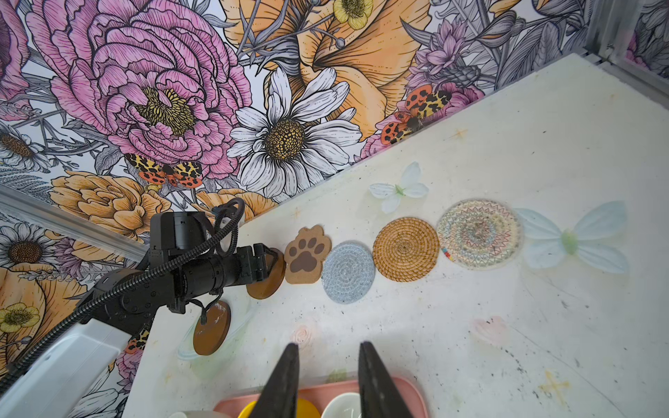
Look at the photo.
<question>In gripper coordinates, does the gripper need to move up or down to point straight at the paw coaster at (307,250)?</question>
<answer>Down.</answer>
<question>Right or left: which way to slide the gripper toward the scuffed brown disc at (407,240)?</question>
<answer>Right.</answer>
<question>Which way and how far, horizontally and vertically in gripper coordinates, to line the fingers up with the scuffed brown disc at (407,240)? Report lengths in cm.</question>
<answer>13.7 cm to the right, 11.5 cm down.</answer>
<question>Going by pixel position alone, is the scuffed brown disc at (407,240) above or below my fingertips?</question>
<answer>Above.</answer>
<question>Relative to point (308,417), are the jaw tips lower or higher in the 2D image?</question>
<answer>Higher.</answer>
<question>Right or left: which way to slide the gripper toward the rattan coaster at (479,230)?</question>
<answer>Right.</answer>
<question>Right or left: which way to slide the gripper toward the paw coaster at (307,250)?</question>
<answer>Left.</answer>
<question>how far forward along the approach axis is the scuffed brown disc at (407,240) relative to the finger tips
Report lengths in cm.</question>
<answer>Approximately 27.2 cm.</answer>
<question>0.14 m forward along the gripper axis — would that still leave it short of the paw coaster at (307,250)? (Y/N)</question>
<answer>Y.</answer>
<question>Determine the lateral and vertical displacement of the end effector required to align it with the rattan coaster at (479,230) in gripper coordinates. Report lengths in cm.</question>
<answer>22.3 cm to the right, 7.5 cm down.</answer>
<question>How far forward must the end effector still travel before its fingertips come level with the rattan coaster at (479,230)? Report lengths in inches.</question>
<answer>Approximately 9.2 in.</answer>
